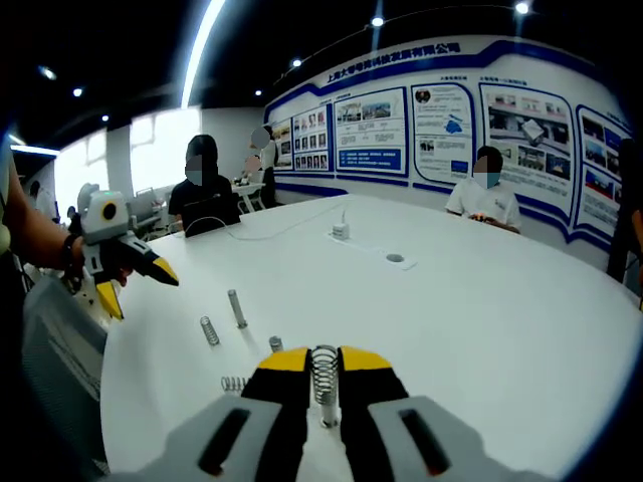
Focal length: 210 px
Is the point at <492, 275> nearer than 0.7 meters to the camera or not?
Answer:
Yes
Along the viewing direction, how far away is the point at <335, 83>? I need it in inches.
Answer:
It's 94.6 inches away.
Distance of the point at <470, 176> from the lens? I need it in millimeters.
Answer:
The depth is 1559 millimeters.
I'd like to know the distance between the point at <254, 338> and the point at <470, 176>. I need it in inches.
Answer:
Estimated: 83.4 inches.
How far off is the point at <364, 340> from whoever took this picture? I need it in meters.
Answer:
Maybe 0.244 meters.
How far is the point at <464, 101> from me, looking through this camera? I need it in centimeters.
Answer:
Maybe 128.6 centimeters.
